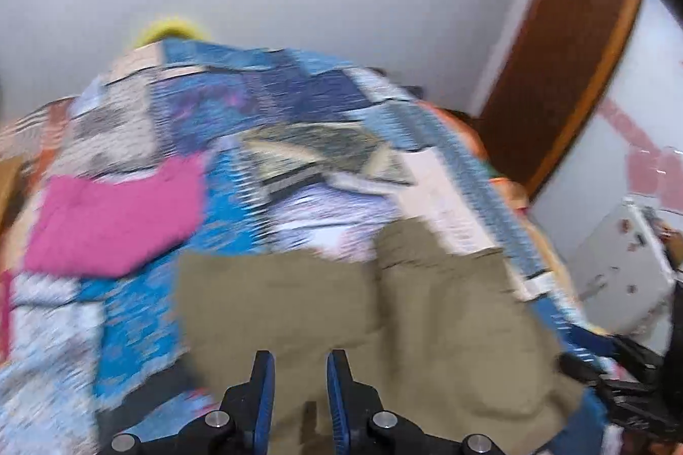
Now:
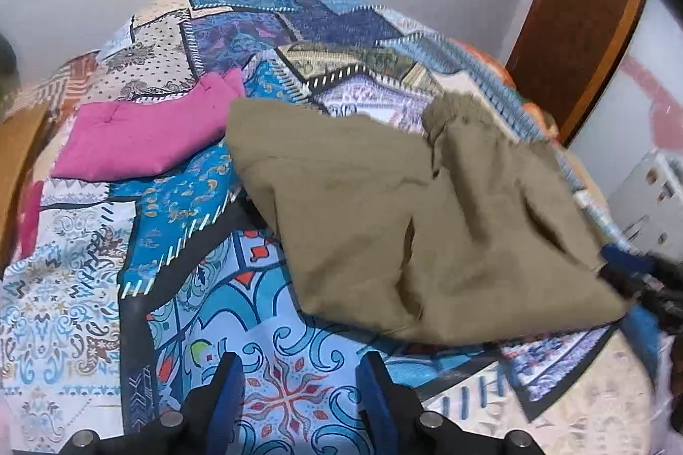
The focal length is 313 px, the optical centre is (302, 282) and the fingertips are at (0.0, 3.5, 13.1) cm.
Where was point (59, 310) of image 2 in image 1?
[41, 417]
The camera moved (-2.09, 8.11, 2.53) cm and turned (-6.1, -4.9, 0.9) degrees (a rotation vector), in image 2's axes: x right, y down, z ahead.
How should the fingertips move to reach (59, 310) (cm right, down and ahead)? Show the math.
Match in image 1: (41, 417)
Lens distortion: too large to triangulate
Estimated depth ≈ 19.2 cm
Right of the camera ≈ -19.4 cm
Down from the camera ≈ 2.2 cm
From the fingertips = (right, down, depth) - fingertips = (-19.4, 2.2, 19.2) - (0.0, 3.5, 13.1) = (-19.4, -1.3, 6.1) cm
If I closed now, would that point be between the fingertips? no
